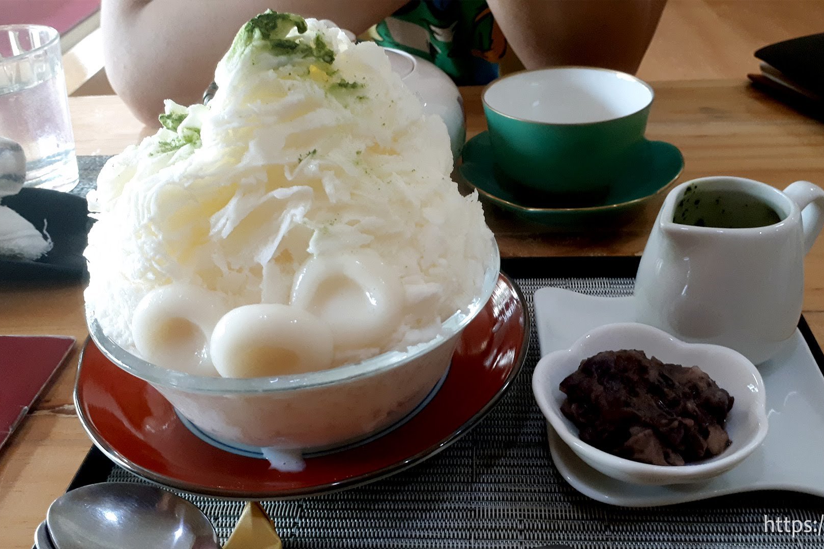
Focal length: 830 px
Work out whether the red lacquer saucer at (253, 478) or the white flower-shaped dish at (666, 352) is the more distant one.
the white flower-shaped dish

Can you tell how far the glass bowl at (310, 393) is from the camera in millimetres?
about 276 millimeters

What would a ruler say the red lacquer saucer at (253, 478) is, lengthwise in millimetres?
about 162 millimeters

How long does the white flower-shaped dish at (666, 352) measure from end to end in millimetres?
about 93 millimeters

